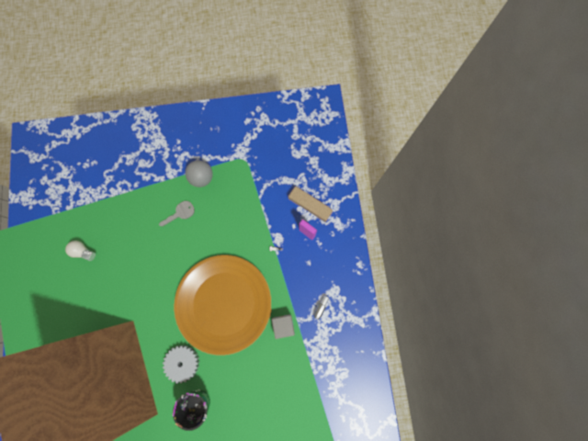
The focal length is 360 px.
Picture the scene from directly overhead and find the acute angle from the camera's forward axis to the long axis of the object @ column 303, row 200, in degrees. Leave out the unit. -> 54
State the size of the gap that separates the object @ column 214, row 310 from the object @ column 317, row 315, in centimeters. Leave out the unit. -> 6
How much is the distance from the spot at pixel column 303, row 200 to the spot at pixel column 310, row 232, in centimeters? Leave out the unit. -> 7
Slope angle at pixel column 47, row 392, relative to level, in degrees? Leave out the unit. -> 61
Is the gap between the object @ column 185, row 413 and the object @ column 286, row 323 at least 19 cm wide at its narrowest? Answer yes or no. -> no
